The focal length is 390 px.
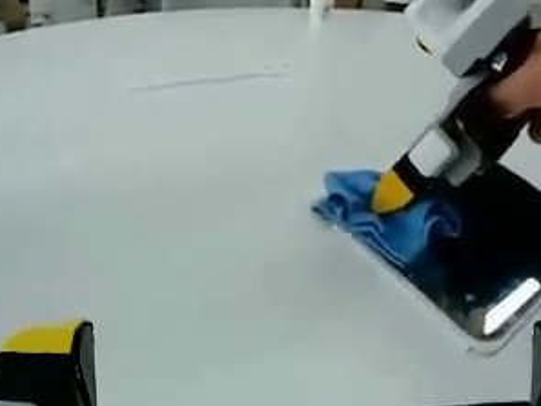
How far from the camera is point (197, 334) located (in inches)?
9.08

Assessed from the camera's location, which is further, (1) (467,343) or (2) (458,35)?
(1) (467,343)

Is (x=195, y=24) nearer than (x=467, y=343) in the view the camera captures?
No

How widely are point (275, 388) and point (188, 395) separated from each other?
0.050 m

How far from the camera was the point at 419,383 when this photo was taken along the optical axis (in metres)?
0.203

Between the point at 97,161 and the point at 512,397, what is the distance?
0.425 m

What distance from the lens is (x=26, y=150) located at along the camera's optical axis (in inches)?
15.61

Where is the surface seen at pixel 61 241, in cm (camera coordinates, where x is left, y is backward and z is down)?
(17.4, -28.6, 3.4)

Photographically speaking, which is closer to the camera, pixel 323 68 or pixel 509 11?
pixel 509 11

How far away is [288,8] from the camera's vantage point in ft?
4.096

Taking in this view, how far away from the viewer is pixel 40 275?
25.5cm

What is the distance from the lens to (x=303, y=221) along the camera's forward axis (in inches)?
12.71

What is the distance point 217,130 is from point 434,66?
0.569 meters

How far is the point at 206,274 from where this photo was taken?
0.893 feet

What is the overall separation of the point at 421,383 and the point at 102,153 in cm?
37.1

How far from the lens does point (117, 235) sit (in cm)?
29.6

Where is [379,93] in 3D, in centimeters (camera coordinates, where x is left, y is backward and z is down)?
(-17.2, -57.7, -17.3)

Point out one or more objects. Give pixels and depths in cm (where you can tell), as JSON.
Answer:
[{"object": "big round white table", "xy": [130, 193], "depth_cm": 34.2}, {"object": "mirror", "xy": [498, 252]}, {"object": "cleaning cloth", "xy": [390, 213], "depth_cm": 28.4}]
